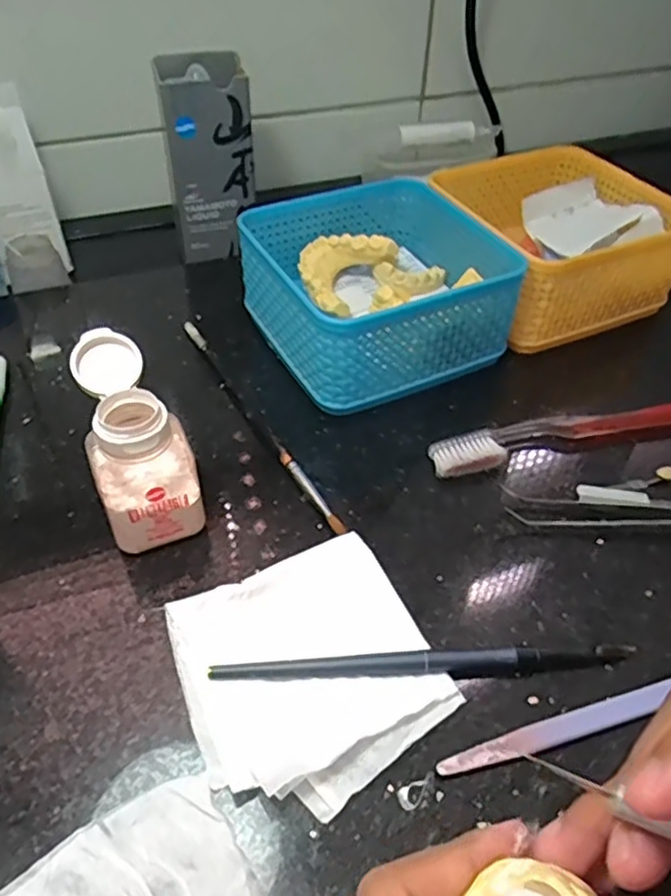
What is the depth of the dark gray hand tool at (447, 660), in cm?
26.3
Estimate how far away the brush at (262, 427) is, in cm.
36.3
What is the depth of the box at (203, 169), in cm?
45.8
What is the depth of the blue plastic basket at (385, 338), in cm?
40.2
